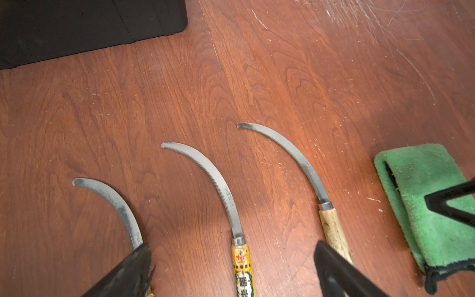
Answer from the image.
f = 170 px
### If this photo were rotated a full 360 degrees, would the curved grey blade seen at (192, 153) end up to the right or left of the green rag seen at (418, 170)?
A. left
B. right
A. left

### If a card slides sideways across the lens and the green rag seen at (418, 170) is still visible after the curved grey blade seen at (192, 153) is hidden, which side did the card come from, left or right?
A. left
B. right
A. left

